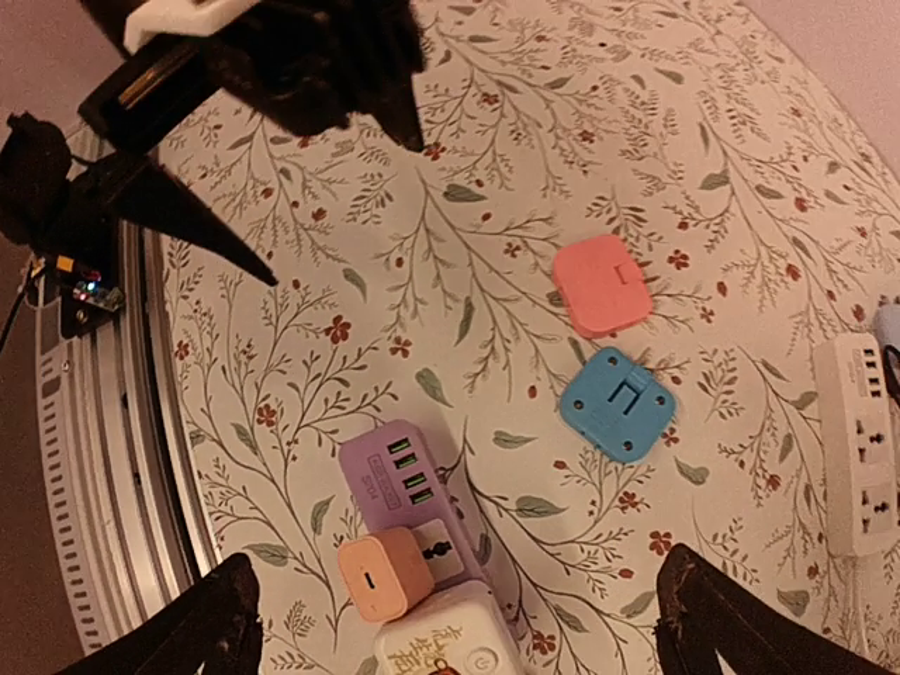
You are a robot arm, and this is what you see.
quick one: does the pink adapter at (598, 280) move right or left to get to the purple power strip?
left

To get to the pink adapter, what vertical direction in the photo does the purple power strip need to move in?
up

